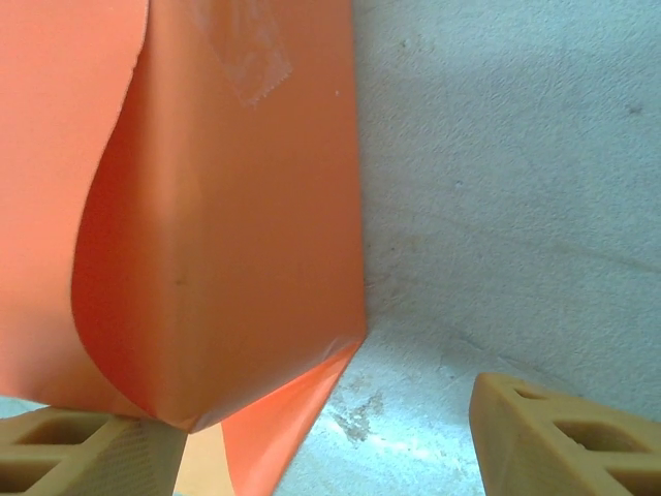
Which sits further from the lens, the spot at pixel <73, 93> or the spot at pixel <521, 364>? The spot at pixel <521, 364>
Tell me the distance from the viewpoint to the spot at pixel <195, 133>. About 2.6 inches
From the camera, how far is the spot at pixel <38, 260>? About 2.6 inches
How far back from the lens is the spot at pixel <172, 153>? About 2.5 inches
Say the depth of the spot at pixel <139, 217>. About 2.5 inches
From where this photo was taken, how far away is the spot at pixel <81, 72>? About 2.5 inches
